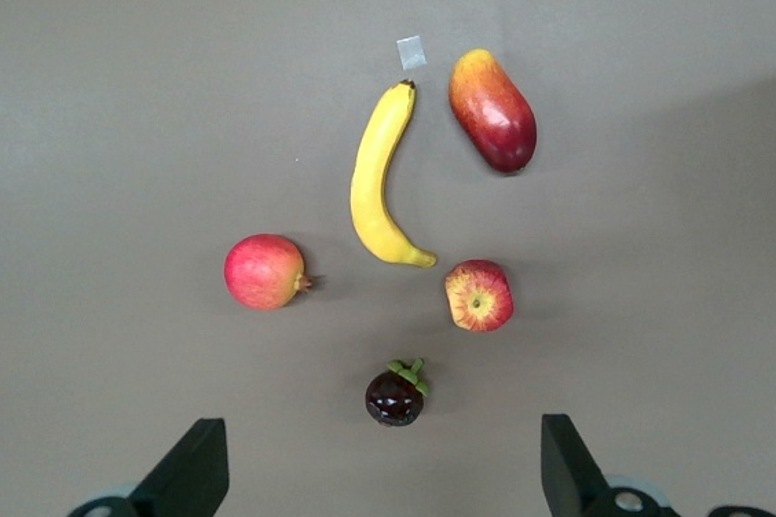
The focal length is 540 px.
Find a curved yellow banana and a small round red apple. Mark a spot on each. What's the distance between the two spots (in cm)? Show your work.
Curved yellow banana: at (376, 227), depth ≈ 53.7 cm
Small round red apple: at (476, 283), depth ≈ 51.2 cm
Difference across the image ≈ 11.2 cm
Depth difference = 53.7 - 51.2 = 2.5 cm
Straight-line distance = √(difference across the image² + depth difference²) = √(11.2² + 2.5²) = 11.5 cm
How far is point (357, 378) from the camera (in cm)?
59.8
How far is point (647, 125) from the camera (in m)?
0.536
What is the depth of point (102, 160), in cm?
57.4
